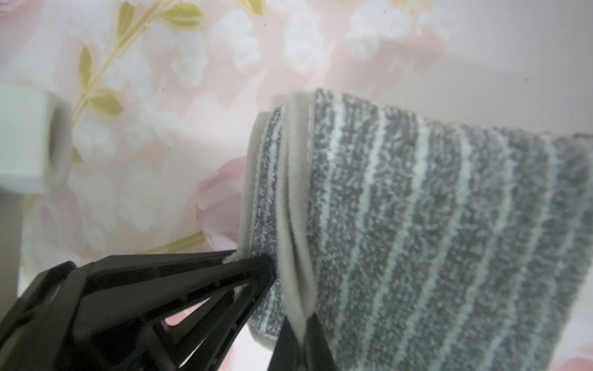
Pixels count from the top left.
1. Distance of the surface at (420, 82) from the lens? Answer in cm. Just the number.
12
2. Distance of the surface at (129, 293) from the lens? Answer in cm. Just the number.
9
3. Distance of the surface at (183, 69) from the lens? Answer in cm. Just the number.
15
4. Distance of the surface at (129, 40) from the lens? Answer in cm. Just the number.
16
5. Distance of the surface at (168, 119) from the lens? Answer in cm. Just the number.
16
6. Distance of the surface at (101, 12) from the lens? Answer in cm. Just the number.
17
